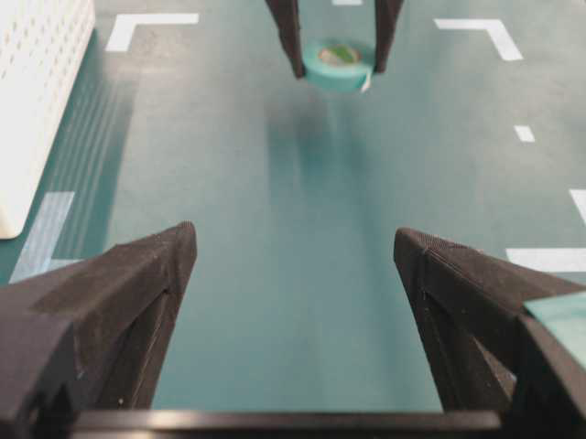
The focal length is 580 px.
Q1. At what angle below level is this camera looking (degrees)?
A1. 46°

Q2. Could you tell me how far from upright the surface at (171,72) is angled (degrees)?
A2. 90°

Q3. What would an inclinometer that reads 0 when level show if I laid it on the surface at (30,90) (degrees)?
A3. 87°

